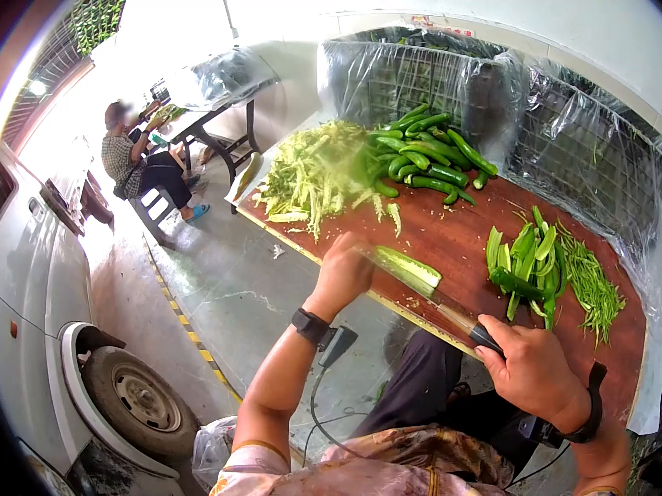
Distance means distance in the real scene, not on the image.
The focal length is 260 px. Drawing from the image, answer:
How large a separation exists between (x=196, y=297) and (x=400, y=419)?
1.315 meters

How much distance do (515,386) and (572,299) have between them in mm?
304

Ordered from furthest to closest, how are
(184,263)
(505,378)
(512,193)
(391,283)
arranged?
(184,263) → (512,193) → (391,283) → (505,378)

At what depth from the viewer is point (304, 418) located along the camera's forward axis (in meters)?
0.875

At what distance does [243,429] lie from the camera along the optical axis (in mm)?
245

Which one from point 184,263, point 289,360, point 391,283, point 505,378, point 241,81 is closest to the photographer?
point 505,378

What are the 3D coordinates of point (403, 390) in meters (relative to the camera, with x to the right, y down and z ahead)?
(0.125, 0.258, 0.395)

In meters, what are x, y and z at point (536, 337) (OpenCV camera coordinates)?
(0.178, 0.077, 0.158)

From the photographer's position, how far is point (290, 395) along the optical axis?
0.311m

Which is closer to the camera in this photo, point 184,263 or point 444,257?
point 444,257

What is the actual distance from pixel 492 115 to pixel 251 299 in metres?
1.269

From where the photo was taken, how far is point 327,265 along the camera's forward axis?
1.237 feet

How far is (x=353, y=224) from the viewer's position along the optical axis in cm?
47.3

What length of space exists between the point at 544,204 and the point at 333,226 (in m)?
0.470

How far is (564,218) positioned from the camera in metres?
0.382

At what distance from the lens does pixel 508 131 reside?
419 millimetres

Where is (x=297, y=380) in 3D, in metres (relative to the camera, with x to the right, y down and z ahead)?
(-0.052, 0.185, 0.322)

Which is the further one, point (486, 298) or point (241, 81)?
point (241, 81)

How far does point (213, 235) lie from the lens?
1571 mm

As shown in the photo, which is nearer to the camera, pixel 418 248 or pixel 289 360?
pixel 289 360

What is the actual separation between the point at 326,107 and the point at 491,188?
485 millimetres

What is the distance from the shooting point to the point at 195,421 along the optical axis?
0.877 meters

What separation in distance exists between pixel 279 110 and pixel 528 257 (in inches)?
65.13
